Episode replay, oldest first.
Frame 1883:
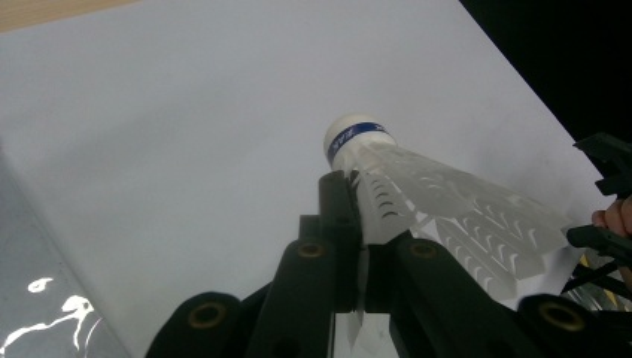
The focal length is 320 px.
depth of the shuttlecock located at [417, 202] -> 10.5 centimetres
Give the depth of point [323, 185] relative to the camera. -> 10.5 centimetres
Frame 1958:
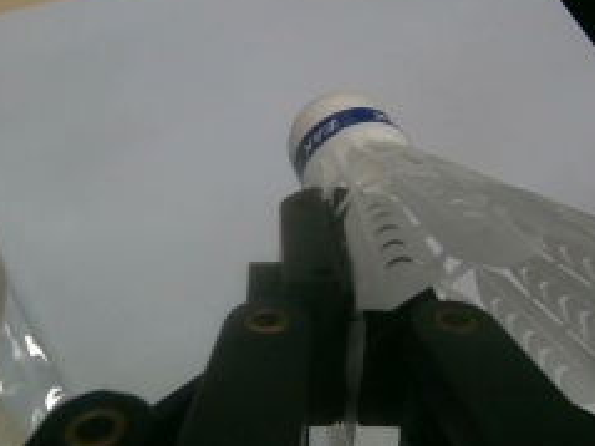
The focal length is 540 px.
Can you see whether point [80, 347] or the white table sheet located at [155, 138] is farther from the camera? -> the white table sheet located at [155, 138]
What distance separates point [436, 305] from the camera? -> 7.8 centimetres
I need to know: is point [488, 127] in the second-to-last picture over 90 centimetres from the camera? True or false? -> false
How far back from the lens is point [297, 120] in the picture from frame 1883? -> 32.2 centimetres
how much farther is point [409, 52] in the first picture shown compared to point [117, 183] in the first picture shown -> 16.5 centimetres
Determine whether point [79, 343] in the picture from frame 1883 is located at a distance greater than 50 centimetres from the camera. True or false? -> false
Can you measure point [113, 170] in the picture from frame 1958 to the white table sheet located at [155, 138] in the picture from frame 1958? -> 3.6 centimetres
